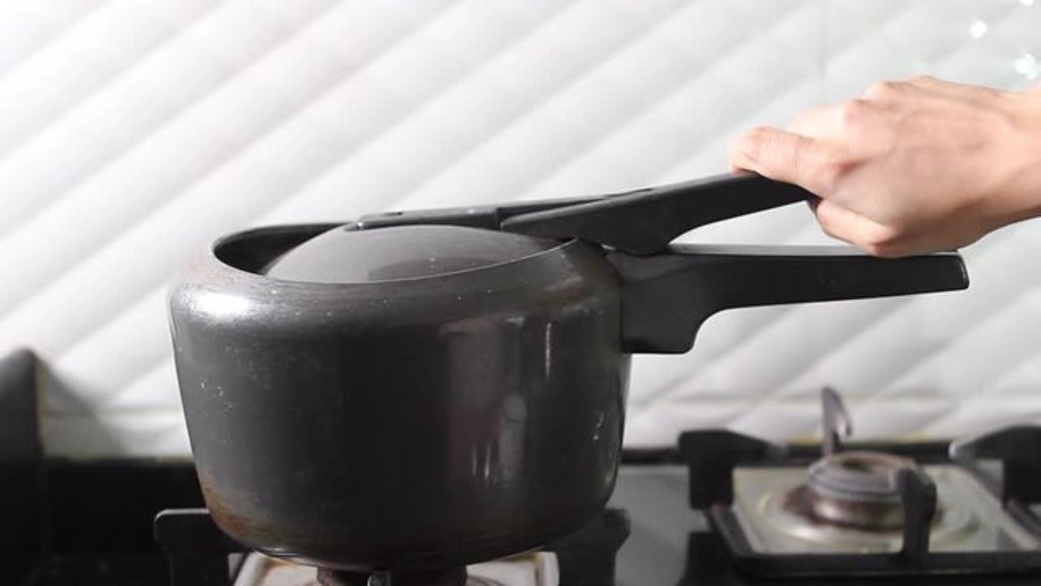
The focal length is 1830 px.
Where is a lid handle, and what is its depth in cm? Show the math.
Location: (657, 210)
Opposite edges: (501, 227), (807, 191)
Size in the image = sqrt((807 - 501)^2 + (227 - 191)^2) = 308 px
Actual size: about 13.7 cm
Distance = focal length * actual size / size in the image = 1830 * 13.7 / 308 = 81.4 cm
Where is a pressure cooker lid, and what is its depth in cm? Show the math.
Location: (402, 254)
Opposite edges: (265, 271), (558, 244)
Size in the image = sqrt((558 - 265)^2 + (271 - 244)^2) = 294 px
Actual size: about 13.0 cm
Distance = focal length * actual size / size in the image = 1830 * 13.0 / 294 = 80.9 cm
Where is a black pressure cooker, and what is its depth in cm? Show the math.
Location: (462, 365)
Opposite edges: (196, 443), (950, 254)
Size in the image = sqrt((950 - 196)^2 + (443 - 254)^2) = 777 px
Actual size: about 33.2 cm
Distance = focal length * actual size / size in the image = 1830 * 33.2 / 777 = 78.2 cm
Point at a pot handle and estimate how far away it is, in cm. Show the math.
Location: (758, 282)
Opposite edges: (622, 298), (963, 266)
Size in the image = sqrt((963 - 622)^2 + (298 - 266)^2) = 342 px
Actual size: about 15.6 cm
Distance = focal length * actual size / size in the image = 1830 * 15.6 / 342 = 83.5 cm
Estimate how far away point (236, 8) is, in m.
1.09
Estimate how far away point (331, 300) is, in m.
0.76
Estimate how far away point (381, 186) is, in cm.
112.8
